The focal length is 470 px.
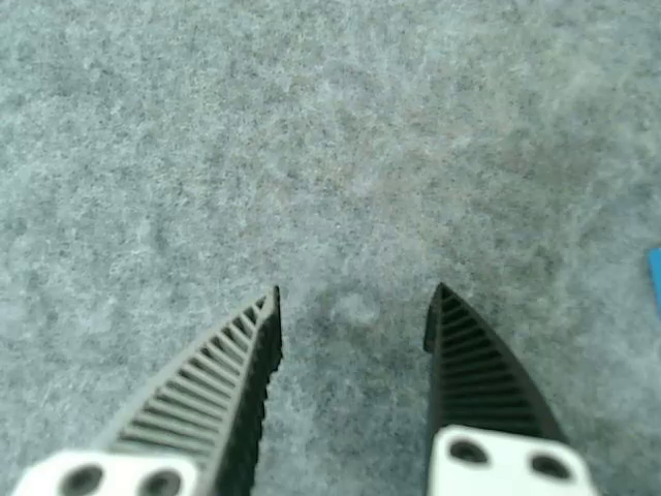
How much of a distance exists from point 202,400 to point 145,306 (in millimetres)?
60

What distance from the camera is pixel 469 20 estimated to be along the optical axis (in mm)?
147

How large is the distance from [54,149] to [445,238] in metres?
0.123

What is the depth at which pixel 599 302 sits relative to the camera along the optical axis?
0.134 metres

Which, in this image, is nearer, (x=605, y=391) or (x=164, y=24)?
(x=605, y=391)

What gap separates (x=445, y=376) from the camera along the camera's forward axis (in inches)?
3.64

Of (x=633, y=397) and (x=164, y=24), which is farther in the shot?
(x=164, y=24)

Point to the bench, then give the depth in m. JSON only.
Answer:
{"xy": [310, 124], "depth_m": 0.145}

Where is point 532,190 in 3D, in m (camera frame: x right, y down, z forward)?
(0.062, -0.015, 0.139)

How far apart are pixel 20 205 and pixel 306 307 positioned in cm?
9.4

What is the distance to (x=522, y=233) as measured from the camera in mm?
137

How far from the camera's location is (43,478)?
6.8 cm

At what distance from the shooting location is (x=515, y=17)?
147 millimetres

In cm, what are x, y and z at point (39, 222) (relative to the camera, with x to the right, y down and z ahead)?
(-8.6, -0.6, 14.4)

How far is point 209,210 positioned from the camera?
0.143m

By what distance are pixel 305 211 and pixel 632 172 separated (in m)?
0.097

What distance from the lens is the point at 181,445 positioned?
0.078 metres
